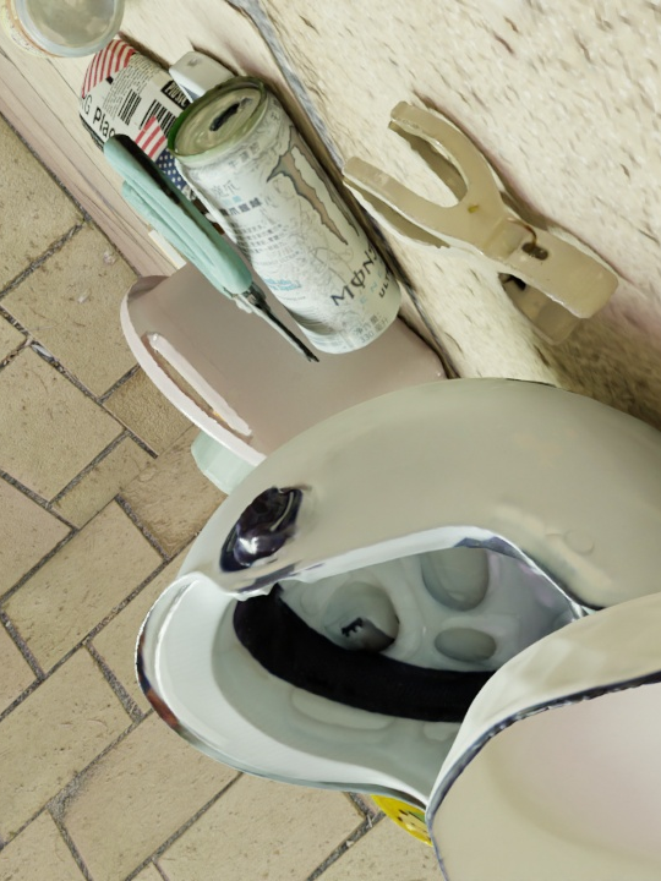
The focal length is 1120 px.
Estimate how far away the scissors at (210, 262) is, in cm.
61.3
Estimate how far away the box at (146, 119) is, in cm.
69.5
